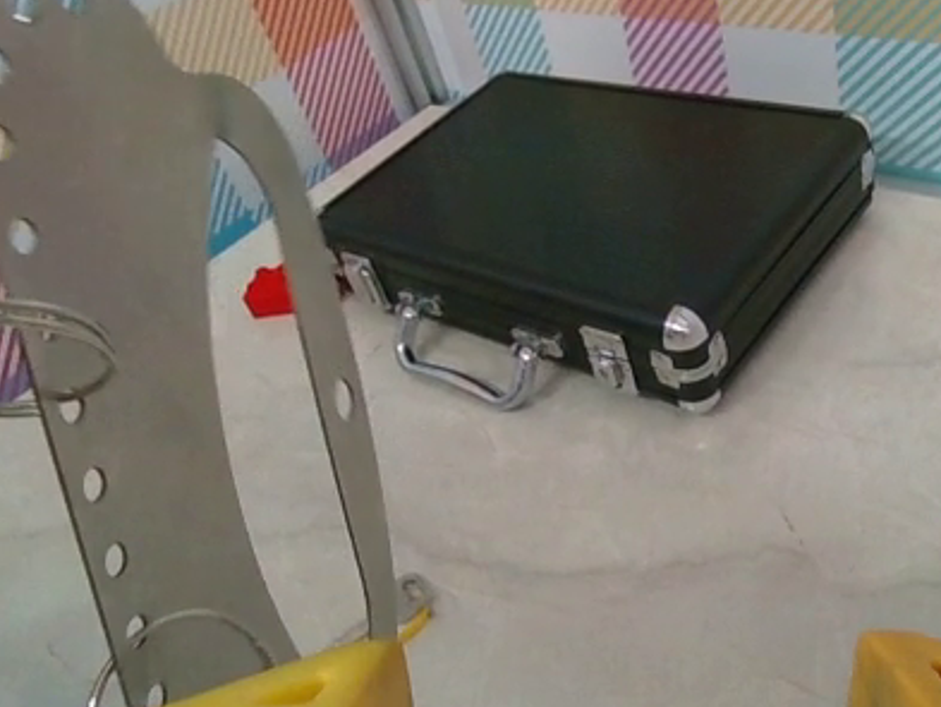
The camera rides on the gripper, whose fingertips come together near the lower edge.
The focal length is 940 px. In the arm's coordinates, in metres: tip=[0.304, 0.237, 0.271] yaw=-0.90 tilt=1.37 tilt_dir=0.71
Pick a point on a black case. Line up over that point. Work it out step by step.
Black case: pixel (599, 212)
Where the gripper would land: below the picture
Gap right in the picture ≈ -0.048 m
Gap up in the picture ≈ 0.402 m
Picture right, in the arm's axes = (cos(yaw), sin(yaw)) = (cos(-0.90), sin(-0.90)) = (0.622, -0.783)
Picture up, in the arm's axes = (-sin(yaw), cos(yaw)) = (0.783, 0.622)
Move = gap right × picture right + gap up × picture up = -0.048 × (0.622, -0.783) + 0.402 × (0.783, 0.622) = (0.285, 0.288) m
Target = tip + move = (0.304, 0.237) + (0.285, 0.288) = (0.589, 0.525) m
Length of the move = √(0.285² + 0.288²) = 0.405 m
Already lined up (within 0.02 m)? 0.405 ≥ 0.02, so no
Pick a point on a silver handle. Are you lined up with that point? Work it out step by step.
Silver handle: pixel (468, 382)
Where the gripper would land: below the picture
Gap right in the picture ≈ -0.137 m
Gap up in the picture ≈ 0.346 m
Picture right, in the arm's axes = (cos(yaw), sin(yaw)) = (cos(-0.90), sin(-0.90)) = (0.622, -0.783)
Picture up, in the arm's axes = (-sin(yaw), cos(yaw)) = (0.783, 0.622)
Move = gap right × picture right + gap up × picture up = -0.137 × (0.622, -0.783) + 0.346 × (0.783, 0.622) = (0.186, 0.322) m
Target = tip + move = (0.304, 0.237) + (0.186, 0.322) = (0.490, 0.559) m
Length of the move = √(0.186² + 0.322²) = 0.372 m
Lined up (within 0.02 m)? 0.372 ≥ 0.02, so no
